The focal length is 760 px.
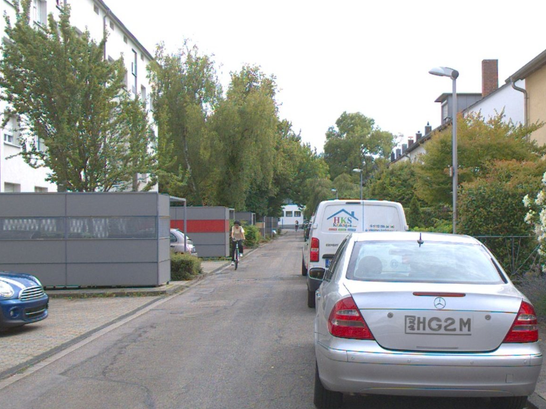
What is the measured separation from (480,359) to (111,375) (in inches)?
168

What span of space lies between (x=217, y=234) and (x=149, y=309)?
20368mm

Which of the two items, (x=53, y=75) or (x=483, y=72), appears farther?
(x=483, y=72)

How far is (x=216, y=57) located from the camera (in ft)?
164

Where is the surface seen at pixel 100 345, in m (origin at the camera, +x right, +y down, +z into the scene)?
(-2.29, 1.80, 10.32)

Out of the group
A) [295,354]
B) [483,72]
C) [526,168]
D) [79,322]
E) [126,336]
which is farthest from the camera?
[483,72]

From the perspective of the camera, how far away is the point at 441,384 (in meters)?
5.28

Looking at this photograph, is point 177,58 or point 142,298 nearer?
point 142,298

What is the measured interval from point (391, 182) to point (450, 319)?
30149 millimetres

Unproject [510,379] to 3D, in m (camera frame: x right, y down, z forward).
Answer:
(1.69, 1.19, 5.27)

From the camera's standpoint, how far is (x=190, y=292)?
18.4 metres

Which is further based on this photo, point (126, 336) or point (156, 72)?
point (156, 72)

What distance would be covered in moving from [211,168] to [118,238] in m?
34.0

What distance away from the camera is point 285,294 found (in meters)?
16.6

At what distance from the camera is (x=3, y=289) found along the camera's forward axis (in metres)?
11.8

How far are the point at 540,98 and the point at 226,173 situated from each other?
29941 millimetres

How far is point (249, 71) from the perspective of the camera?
6690 cm

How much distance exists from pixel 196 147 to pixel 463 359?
45.7 m

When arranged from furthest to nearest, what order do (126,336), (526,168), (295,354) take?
(526,168)
(126,336)
(295,354)

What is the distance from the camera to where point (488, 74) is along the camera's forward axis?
126 feet

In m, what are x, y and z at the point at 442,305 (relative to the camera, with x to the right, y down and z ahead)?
(1.21, 0.69, 5.33)

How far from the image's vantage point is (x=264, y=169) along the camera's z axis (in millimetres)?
52465

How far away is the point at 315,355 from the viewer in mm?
8843
